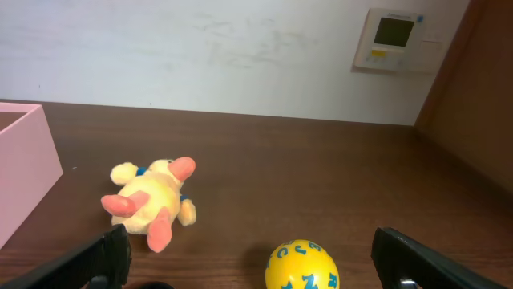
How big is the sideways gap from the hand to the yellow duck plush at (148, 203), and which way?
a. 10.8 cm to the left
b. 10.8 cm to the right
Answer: a.
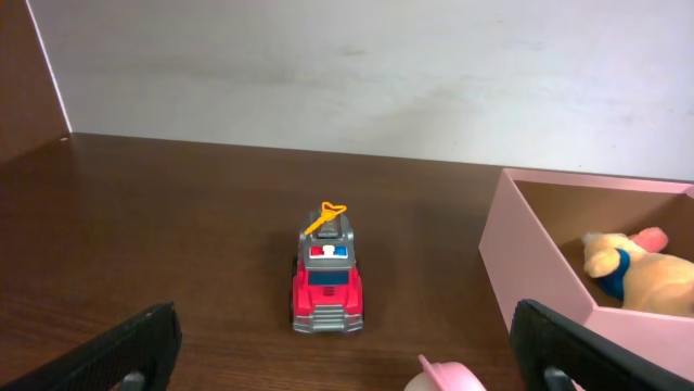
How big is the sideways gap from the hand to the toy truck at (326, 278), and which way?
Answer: 1.7 cm to the left
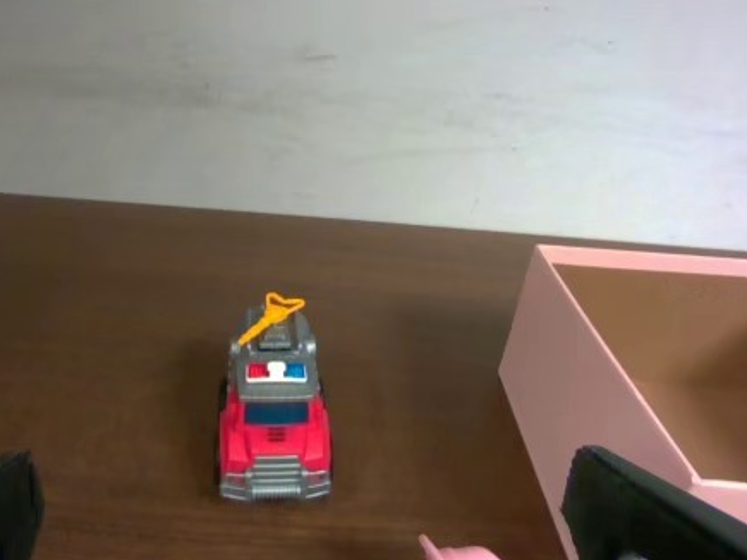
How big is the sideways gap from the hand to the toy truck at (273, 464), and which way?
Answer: 1.7 cm to the left
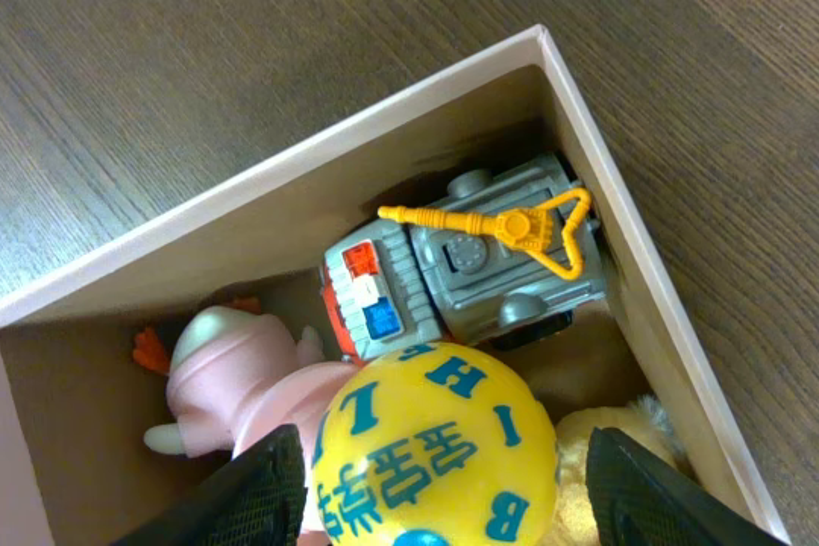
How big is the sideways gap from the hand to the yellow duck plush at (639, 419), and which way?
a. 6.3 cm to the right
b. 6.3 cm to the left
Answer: a.
